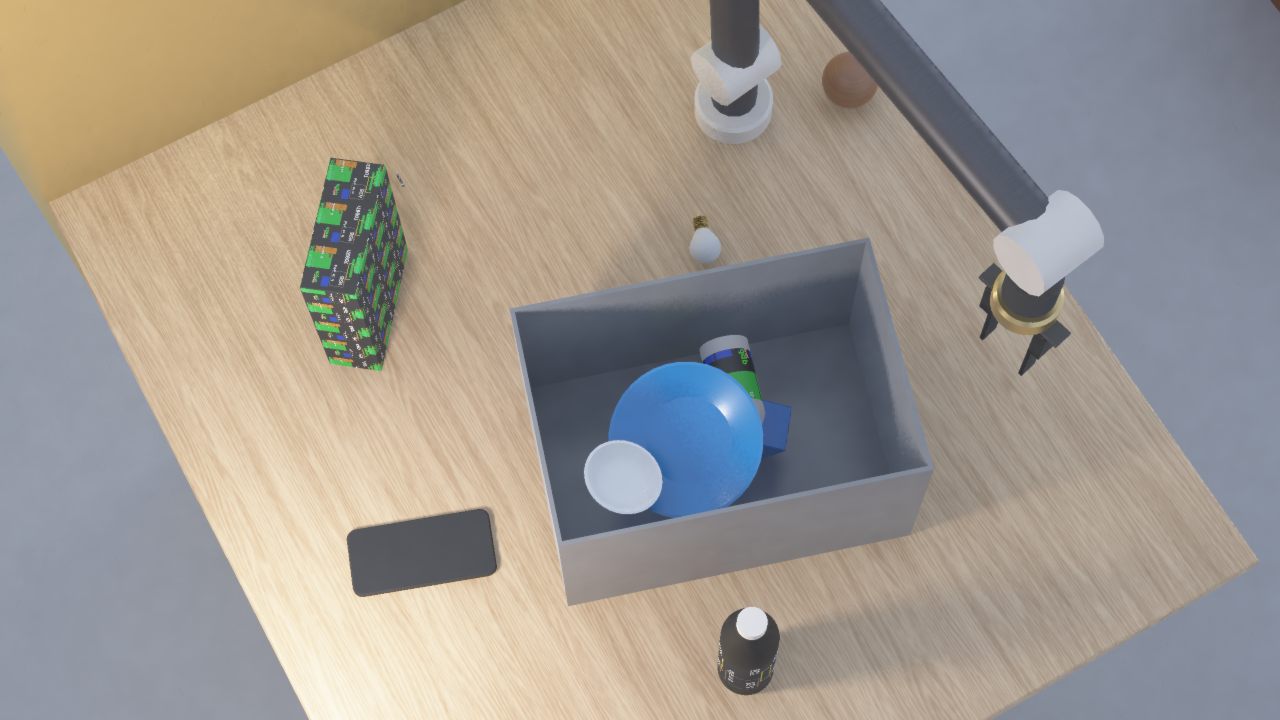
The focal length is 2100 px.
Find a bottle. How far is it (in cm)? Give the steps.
Location: (748, 650)
Opposite edges: (719, 648), (776, 653)
Size in the image = √((776 - 719)² + (653 - 648)²) = 57 px
Actual size ≈ 5.8 cm
Distance from the camera = focal length · actual size / size in the image = 2100 · 5.8 / 57 = 213.7 cm
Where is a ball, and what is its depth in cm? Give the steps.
Location: (847, 82)
Opposite edges: (828, 62), (863, 104)
Size in the image = √((863 - 828)² + (104 - 62)²) = 55 px
Actual size ≈ 6.4 cm
Distance from the camera = focal length · actual size / size in the image = 2100 · 6.4 / 55 = 244.4 cm
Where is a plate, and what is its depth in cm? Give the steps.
Location: (692, 435)
Opposite edges: (652, 370), (729, 504)
Size in the image = √((729 - 652)² + (504 - 370)²) = 155 px
Actual size ≈ 15.8 cm
Distance from the camera = focal length · actual size / size in the image = 2100 · 15.8 / 155 = 214.1 cm
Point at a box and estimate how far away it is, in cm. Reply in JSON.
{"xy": [355, 264], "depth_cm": 218.2}
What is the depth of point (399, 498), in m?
2.309
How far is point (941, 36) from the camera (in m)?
3.512
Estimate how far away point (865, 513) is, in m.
2.174
